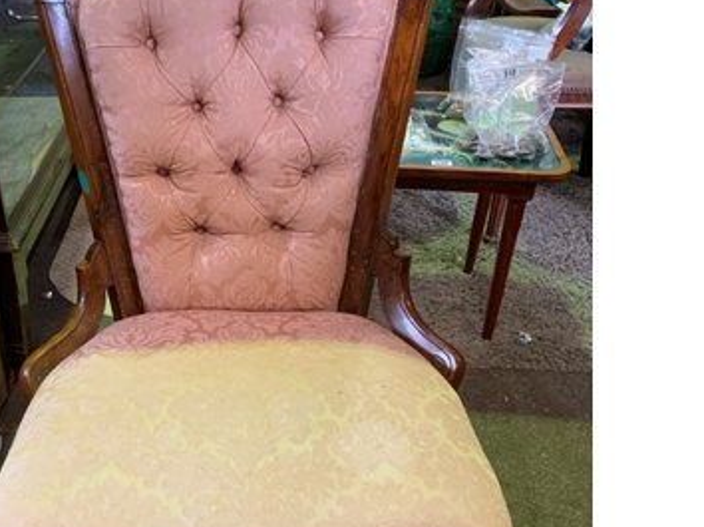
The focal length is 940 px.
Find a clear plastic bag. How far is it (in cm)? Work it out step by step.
Pixel: (504, 88)
Endpoints: (492, 22), (516, 158)
Apparent size = √((516 − 492)² + (158 − 22)²) = 138 px
True size ≈ 23.7 cm
Depth = focal length × true size / apparent size = 940 × 23.7 / 138 = 161.4 cm
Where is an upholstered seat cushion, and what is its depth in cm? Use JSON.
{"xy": [247, 482], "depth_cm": 100.2}
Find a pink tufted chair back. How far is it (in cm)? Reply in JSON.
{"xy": [237, 92], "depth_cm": 115.0}
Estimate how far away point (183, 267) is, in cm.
124.9
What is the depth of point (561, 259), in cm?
208.6
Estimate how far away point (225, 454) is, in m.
1.028
